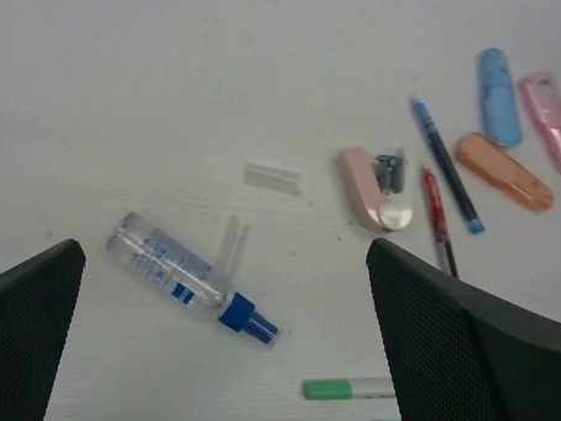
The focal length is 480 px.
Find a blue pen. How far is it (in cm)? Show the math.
Location: (437, 145)
Endpoints: (413, 97), (478, 232)
Size in the image = √((478 - 413)² + (232 - 97)²) = 150 px
True size ≈ 11.8 cm
Distance = focal length × true size / size in the image = 480 × 11.8 / 150 = 37.8 cm
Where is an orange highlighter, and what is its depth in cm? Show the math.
Location: (477, 154)
Endpoints: (461, 141), (549, 207)
Size in the image = √((549 - 461)² + (207 - 141)²) = 110 px
True size ≈ 8.7 cm
Distance = focal length × true size / size in the image = 480 × 8.7 / 110 = 38.0 cm
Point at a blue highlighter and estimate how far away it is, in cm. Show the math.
Location: (496, 87)
Endpoints: (480, 101), (514, 95)
Size in the image = √((514 - 480)² + (101 - 95)²) = 35 px
True size ≈ 2.7 cm
Distance = focal length × true size / size in the image = 480 × 2.7 / 35 = 37.0 cm
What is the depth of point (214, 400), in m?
0.323
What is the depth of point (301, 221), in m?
0.355
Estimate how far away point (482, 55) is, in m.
0.395
